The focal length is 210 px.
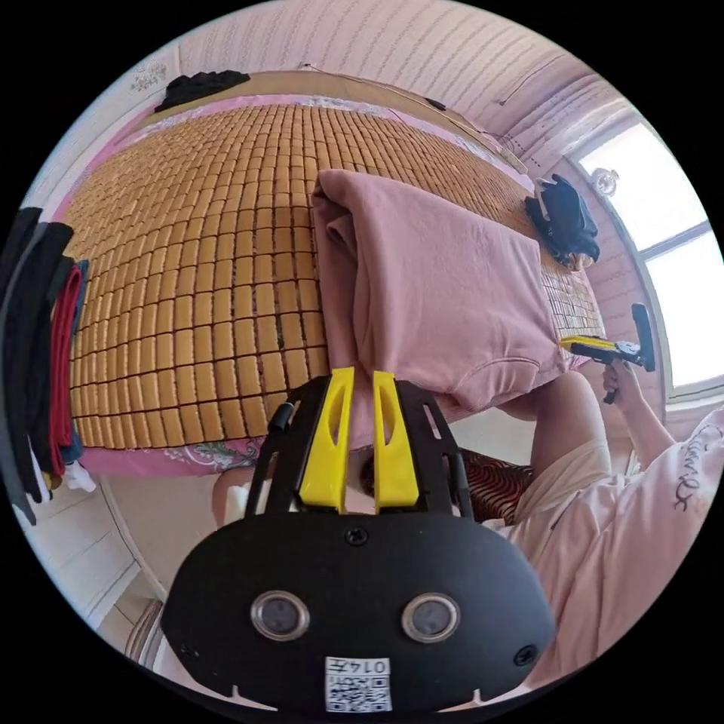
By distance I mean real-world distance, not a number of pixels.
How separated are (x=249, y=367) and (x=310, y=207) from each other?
25.6 centimetres

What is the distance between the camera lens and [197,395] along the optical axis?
0.640 ft

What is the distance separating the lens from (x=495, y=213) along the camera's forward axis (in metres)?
0.46

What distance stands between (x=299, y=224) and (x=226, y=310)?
0.528ft

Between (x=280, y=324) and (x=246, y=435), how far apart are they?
0.429 feet

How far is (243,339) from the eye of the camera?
21.8 centimetres

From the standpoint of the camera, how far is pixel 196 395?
0.20m

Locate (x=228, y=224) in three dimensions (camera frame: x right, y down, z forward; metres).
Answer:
(-0.193, -0.207, 0.223)

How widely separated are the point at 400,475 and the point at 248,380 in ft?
0.67

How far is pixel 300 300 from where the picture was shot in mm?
244

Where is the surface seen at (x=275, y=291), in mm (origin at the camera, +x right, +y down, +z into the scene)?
(-109, -97, 238)

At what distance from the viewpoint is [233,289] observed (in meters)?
0.22

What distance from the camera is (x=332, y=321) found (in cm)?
24.6

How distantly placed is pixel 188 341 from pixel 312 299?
0.527ft

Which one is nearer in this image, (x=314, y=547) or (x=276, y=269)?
(x=314, y=547)

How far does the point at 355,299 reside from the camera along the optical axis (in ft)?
0.80

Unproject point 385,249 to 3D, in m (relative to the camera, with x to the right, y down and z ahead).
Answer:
(0.025, -0.137, 0.218)

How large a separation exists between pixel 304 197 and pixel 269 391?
0.30 meters

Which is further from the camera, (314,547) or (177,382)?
(177,382)

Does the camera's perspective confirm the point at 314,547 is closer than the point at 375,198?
Yes

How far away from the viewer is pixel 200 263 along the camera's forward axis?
209mm
